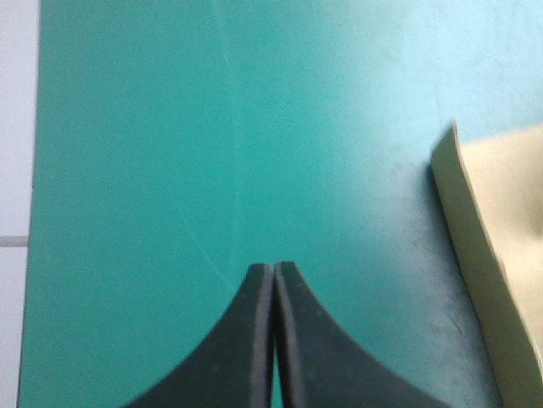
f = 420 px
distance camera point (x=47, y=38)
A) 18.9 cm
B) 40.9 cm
B
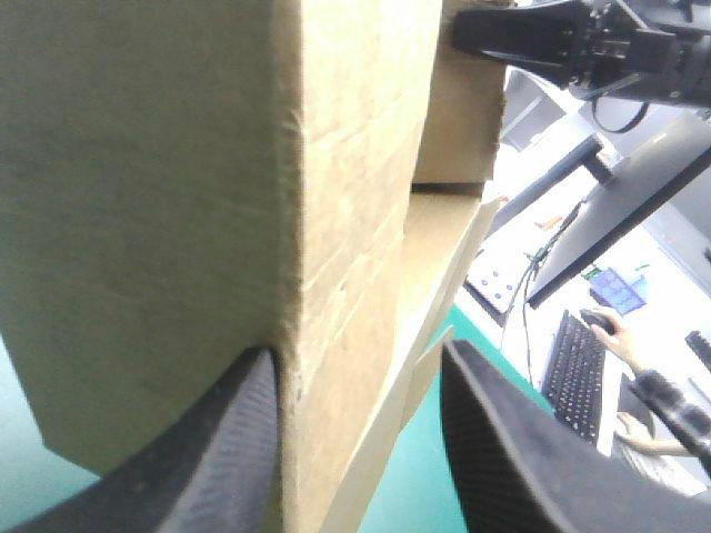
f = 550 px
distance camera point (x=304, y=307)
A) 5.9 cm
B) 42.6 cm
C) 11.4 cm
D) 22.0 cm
C
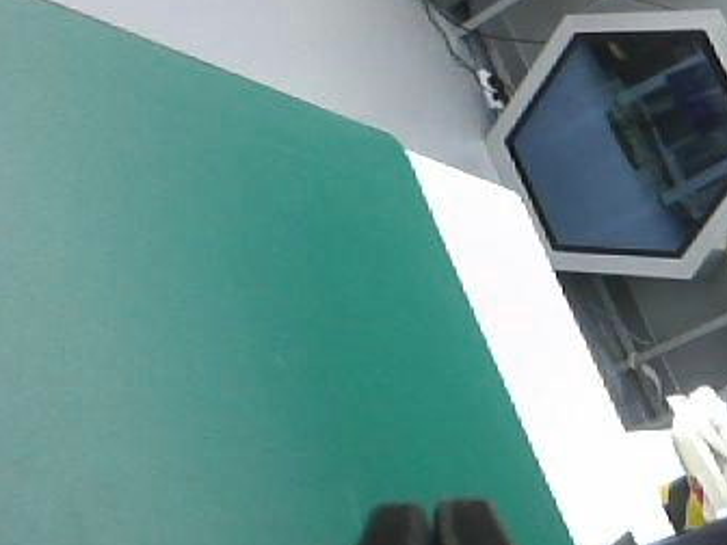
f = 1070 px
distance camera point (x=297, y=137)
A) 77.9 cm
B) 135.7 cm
A
